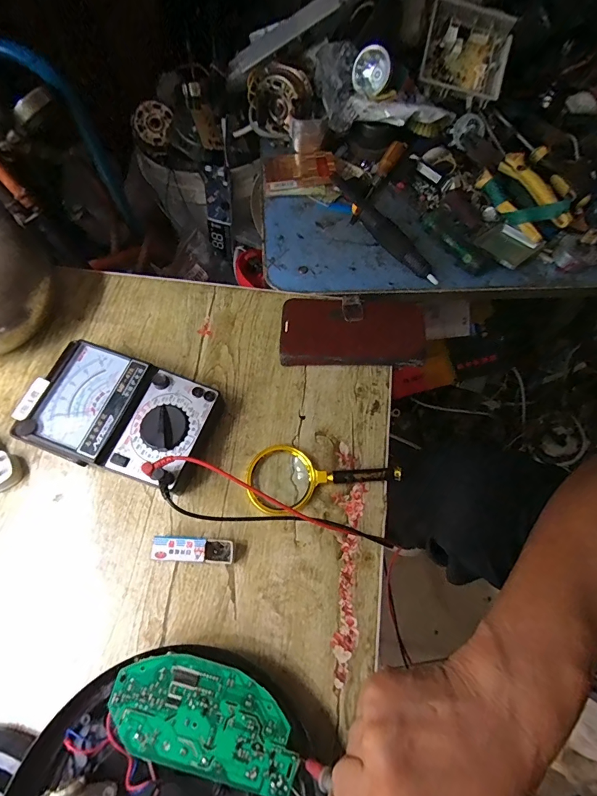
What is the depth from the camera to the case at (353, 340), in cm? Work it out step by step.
Edge pixels: (280, 331), (424, 331)
True size parallel to the image plane ≈ 16.7 cm
Size in pixels = 424 − 280 = 144 px
Focal length ≈ 390 px
Depth = focal length × true size ÷ size in pixels = 390 × 16.7 ÷ 144 = 45.2 cm
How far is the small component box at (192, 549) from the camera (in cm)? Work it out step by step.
Edge pixels: (151, 548), (234, 552)
True size parallel to the image plane ≈ 7.7 cm
Size in pixels = √((234 − 151)² + (552 − 548)²) = 83 px
Depth = focal length × true size ÷ size in pixels = 390 × 7.7 ÷ 83 = 36.2 cm
